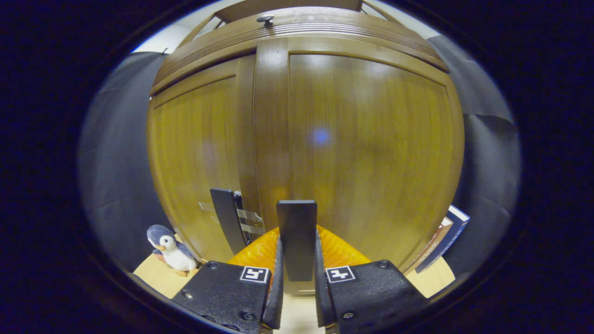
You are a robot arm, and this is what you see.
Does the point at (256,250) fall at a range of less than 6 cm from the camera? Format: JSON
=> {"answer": false}
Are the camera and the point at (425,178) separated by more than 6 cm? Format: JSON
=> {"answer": true}
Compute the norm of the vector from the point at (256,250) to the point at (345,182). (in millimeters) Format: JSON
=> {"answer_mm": 108}
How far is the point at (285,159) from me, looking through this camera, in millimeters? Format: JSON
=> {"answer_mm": 139}
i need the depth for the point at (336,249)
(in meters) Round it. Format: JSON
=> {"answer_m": 0.09}
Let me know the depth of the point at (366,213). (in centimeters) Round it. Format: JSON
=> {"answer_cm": 15}
